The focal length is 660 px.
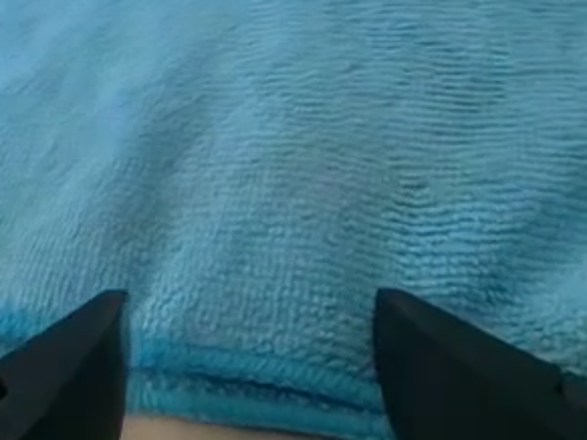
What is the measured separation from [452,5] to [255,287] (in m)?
0.08

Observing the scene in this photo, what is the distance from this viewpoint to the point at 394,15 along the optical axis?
0.476ft

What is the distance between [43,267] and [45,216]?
0.036 ft

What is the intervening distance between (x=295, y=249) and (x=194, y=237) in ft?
0.06

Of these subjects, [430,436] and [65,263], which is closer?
[430,436]

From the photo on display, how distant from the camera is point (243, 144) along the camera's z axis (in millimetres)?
130

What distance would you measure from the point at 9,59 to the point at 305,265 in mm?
90

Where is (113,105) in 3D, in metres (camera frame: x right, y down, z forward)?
(-0.039, -0.025, 0.137)

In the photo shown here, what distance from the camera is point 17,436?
0.189 ft

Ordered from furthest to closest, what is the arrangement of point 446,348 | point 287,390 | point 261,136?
1. point 261,136
2. point 287,390
3. point 446,348

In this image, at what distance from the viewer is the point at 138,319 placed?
11.2 cm

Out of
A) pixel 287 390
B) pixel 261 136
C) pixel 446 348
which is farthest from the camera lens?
pixel 261 136

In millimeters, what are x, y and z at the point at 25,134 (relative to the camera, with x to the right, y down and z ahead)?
(-59, -19, 137)

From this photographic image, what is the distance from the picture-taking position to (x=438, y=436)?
0.286ft

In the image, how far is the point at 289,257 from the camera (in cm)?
11.6

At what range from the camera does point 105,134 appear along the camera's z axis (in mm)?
134

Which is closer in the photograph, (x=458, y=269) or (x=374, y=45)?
(x=458, y=269)

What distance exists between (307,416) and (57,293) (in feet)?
0.17

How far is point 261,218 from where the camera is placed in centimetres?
12.1

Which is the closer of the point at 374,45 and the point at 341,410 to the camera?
the point at 341,410

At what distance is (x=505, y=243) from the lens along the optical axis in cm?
11.5

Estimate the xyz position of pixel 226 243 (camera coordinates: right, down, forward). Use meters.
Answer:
(-0.012, 0.004, 0.119)

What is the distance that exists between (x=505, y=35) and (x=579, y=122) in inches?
1.02
